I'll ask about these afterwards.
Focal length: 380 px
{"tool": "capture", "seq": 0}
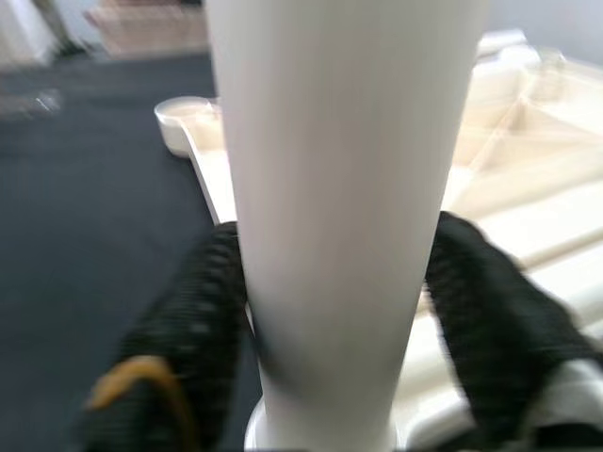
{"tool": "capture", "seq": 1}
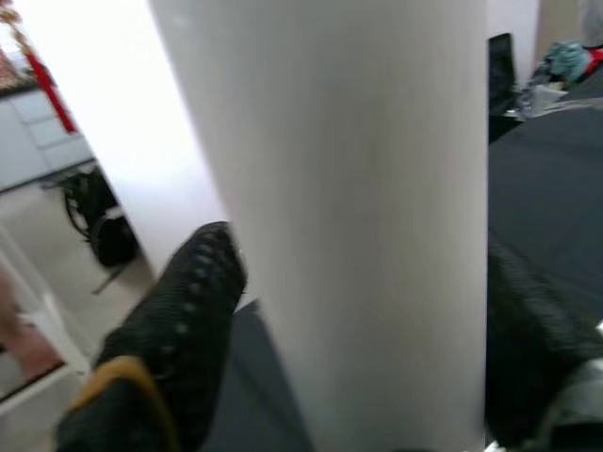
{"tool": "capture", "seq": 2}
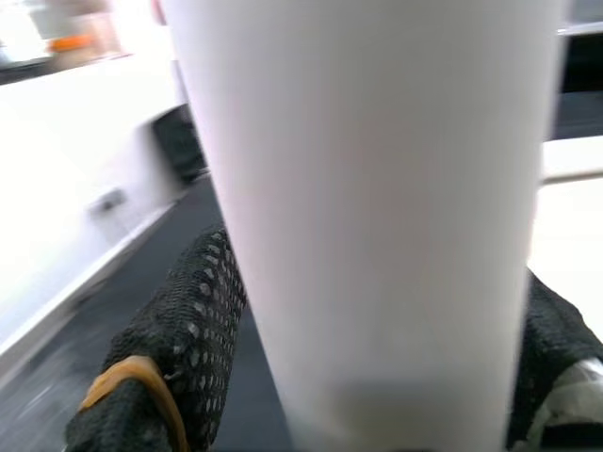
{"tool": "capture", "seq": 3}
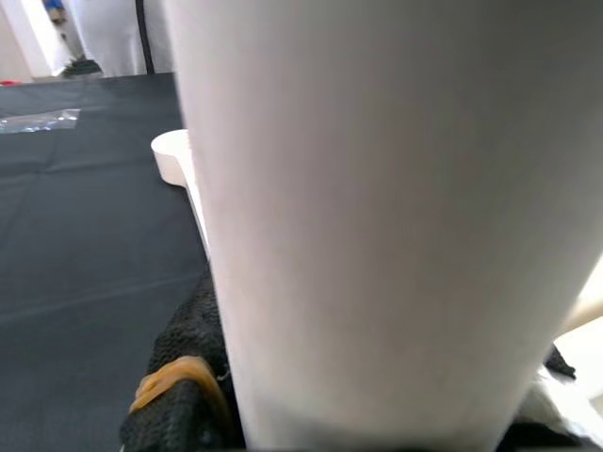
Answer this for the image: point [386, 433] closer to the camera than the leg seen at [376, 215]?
Nope
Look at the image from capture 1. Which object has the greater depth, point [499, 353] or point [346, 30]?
point [499, 353]
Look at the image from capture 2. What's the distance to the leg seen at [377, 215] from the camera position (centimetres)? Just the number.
4.9
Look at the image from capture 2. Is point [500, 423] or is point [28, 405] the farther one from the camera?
point [28, 405]
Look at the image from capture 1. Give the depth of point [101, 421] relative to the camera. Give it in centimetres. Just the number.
5.6
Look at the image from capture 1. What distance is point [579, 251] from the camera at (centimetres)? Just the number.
29.4
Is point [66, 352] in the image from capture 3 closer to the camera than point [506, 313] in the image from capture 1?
Nope
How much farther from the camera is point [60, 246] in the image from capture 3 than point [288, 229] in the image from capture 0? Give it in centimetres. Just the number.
24.0
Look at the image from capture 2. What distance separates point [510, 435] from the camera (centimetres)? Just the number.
6.3
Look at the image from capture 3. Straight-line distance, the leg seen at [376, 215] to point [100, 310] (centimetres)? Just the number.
26.2
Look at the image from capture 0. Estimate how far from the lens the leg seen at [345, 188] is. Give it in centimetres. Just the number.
5.5
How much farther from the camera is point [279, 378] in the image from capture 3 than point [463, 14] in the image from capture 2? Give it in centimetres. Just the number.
2.0
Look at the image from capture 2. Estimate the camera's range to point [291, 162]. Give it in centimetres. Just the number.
4.6
